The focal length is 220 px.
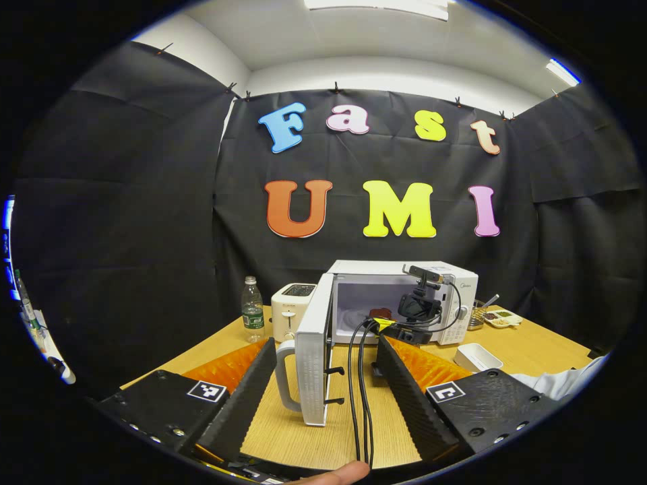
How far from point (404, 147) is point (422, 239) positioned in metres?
0.520

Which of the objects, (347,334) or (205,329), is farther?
(205,329)

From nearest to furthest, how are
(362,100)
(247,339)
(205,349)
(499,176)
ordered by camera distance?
(205,349), (247,339), (499,176), (362,100)

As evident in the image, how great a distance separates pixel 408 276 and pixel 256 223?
2.285ft

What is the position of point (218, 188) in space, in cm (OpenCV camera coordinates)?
(-49.2, -28.9, 89.7)

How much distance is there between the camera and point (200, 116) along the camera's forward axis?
75.0cm

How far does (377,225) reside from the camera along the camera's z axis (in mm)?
911

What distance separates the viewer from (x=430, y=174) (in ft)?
2.945

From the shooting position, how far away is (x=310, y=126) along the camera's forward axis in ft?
3.129

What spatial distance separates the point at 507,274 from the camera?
0.799m

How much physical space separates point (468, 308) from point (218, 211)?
1025 mm

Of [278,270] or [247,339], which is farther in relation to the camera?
[278,270]

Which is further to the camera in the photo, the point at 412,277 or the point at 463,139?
the point at 463,139

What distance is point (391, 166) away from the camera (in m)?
0.921

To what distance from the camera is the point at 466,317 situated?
44.1 cm

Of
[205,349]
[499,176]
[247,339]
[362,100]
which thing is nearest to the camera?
[205,349]

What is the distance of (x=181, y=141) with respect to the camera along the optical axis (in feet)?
2.293

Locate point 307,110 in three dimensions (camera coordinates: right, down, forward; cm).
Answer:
(-9.3, -80.6, 95.9)

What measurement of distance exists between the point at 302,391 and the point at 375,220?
2.693 ft

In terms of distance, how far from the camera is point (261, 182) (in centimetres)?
94.1

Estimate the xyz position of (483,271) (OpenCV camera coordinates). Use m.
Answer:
(0.775, 0.159, 0.828)

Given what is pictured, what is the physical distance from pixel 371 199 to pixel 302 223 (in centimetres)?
33.0

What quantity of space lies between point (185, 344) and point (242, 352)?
0.914m
